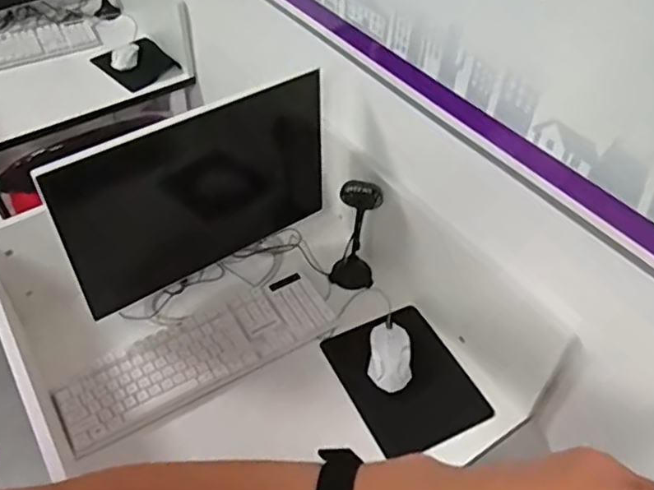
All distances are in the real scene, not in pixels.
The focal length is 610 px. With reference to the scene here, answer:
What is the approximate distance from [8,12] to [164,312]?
73.2cm

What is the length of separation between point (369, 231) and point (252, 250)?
0.197m

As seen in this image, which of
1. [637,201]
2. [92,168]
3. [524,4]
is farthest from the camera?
[92,168]

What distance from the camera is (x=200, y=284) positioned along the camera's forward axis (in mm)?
986

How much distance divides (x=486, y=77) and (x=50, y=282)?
654mm

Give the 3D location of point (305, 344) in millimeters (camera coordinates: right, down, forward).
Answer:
(-34, 150, 938)

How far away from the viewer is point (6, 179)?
108.4 centimetres

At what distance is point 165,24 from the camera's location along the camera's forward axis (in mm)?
1482

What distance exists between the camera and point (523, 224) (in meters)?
0.982

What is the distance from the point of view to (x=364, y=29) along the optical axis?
79.9cm

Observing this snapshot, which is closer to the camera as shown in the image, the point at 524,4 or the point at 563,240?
the point at 524,4

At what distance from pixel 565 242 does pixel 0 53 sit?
44.51 inches

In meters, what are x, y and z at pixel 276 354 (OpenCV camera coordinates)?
(-0.076, 0.164, 0.923)

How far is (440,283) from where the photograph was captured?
1.043m

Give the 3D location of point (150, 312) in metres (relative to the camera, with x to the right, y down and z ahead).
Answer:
(-0.277, 0.105, 0.946)

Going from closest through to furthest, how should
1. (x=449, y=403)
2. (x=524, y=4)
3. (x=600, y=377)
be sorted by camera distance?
1. (x=524, y=4)
2. (x=449, y=403)
3. (x=600, y=377)

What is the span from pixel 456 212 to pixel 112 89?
0.810 meters

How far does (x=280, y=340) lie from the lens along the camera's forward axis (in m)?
0.935

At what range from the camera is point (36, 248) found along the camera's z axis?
32.64 inches

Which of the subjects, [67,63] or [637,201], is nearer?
[637,201]

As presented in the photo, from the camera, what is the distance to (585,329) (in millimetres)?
989

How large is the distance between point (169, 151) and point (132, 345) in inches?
16.84

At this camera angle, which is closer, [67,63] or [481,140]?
[481,140]
